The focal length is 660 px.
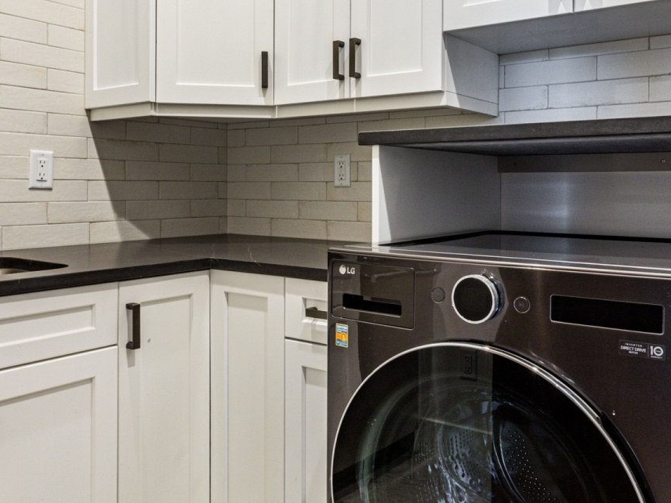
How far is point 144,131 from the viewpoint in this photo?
244cm

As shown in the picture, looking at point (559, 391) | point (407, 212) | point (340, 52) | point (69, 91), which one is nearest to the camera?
point (559, 391)

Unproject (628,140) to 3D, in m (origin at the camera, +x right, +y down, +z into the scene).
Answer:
(0.57, -0.22, 1.22)

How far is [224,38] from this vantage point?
2.06m

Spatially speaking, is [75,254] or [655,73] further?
[75,254]

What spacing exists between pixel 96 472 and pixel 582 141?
139 cm

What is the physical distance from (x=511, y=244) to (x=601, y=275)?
43 cm

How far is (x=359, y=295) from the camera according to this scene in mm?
1314

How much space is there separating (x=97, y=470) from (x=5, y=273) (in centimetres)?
60

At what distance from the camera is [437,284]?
119 centimetres

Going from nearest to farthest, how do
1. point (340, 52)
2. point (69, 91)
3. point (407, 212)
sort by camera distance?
point (407, 212) → point (340, 52) → point (69, 91)

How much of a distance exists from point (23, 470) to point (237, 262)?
2.21 ft

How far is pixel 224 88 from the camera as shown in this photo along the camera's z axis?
6.80ft

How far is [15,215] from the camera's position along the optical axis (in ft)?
6.98

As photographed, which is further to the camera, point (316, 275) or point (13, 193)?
point (13, 193)

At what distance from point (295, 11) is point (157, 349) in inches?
42.0

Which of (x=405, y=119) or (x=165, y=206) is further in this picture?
(x=165, y=206)

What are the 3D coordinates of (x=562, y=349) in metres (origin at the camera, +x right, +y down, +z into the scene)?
(0.37, 0.15, 1.06)

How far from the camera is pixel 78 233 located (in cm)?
230

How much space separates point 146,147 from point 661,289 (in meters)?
1.95

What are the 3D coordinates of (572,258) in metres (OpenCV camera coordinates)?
(0.41, 0.01, 1.13)

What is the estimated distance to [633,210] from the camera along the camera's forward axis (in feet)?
5.39

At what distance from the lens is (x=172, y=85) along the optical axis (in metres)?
2.06
